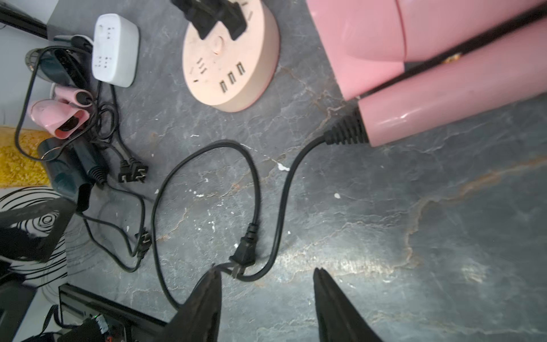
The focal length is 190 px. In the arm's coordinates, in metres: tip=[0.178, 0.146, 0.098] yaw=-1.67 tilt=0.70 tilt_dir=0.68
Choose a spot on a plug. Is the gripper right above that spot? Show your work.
Plug: pixel (244, 252)
Where the gripper would land: (319, 231)
Gap right in the picture: about -0.071 m
Gap up in the picture: about -0.025 m
Picture right, in the arm's axes = (cos(yaw), sin(yaw)) = (cos(-1.67), sin(-1.67)) = (-0.099, -0.995)
Picture up, in the arm's axes = (-sin(yaw), cos(yaw)) = (0.995, -0.099)
Move = gap right * picture right + gap up * picture up = -0.071 * (-0.099, -0.995) + (-0.025) * (0.995, -0.099) = (-0.018, 0.073) m
Goal = tip + move = (0.178, 0.146) + (-0.018, 0.073) = (0.160, 0.219) m
Length of the move = sqrt((-0.018)^2 + 0.073^2) = 0.075 m
Lined up (within 0.02 m)? 0.075 >= 0.02, so no
